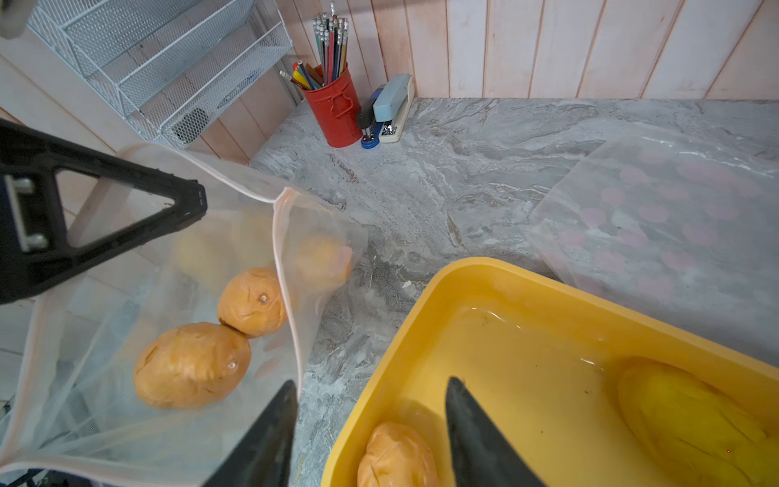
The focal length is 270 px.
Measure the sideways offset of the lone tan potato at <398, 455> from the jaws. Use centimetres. 1.8cm to the right
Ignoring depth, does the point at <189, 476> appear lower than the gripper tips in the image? yes
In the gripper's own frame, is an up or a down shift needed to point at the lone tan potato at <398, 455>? down
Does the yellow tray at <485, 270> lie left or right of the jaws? right
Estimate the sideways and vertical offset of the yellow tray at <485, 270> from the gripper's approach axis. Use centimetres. 10.5cm to the right and 5.3cm down
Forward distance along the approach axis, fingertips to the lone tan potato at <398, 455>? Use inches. 2.3in
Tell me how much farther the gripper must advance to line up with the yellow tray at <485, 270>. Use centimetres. 16.0cm
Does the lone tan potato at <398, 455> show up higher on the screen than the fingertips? no
